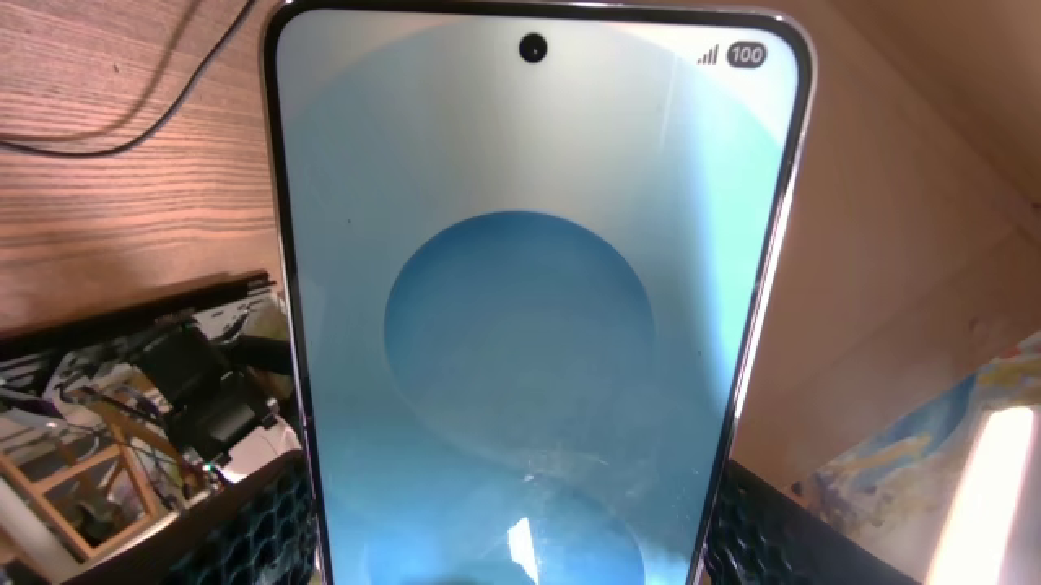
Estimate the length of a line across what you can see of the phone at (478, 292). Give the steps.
True size ≈ 7.0 cm
Edge pixels: (287, 292), (766, 292)
Size in the image = 766 − 287 = 479 px
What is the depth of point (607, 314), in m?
0.08
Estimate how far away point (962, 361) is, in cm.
81.1
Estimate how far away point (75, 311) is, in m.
0.42
